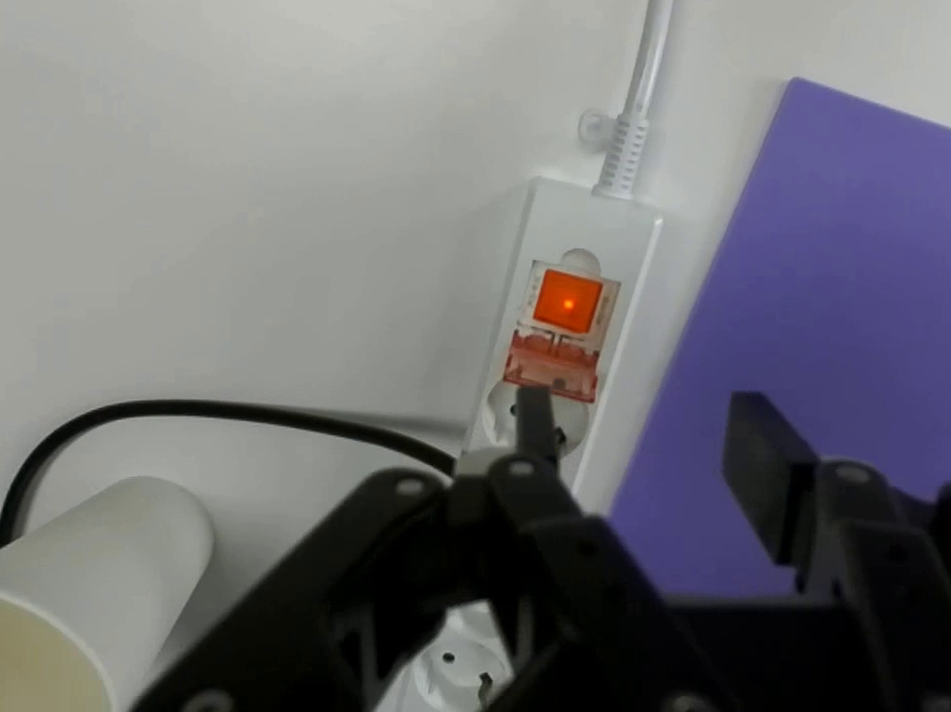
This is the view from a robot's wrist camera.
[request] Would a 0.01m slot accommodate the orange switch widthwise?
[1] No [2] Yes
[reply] [1]
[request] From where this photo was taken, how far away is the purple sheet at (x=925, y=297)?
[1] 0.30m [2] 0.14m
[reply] [1]
